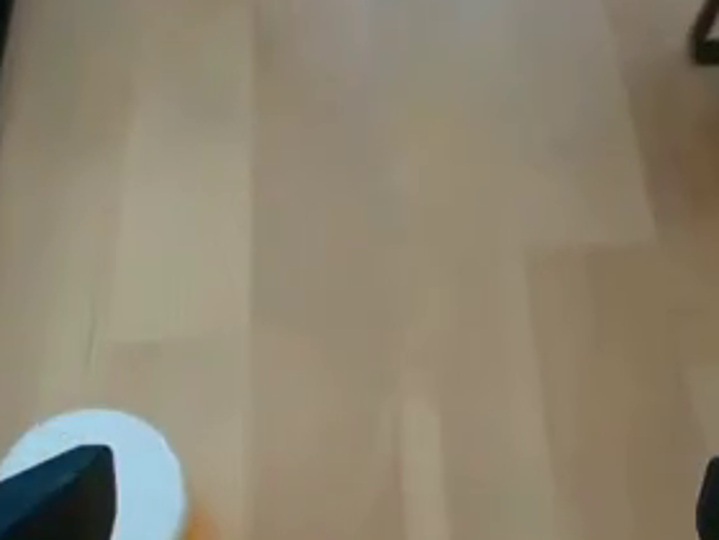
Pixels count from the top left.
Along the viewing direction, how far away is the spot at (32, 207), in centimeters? approximately 29.5 cm
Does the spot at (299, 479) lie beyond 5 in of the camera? yes
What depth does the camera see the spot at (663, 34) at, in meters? approximately 0.334 m
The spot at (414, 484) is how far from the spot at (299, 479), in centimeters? approximately 3.5 cm
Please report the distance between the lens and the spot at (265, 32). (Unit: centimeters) approximately 33.6 cm
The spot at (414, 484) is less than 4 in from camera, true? no
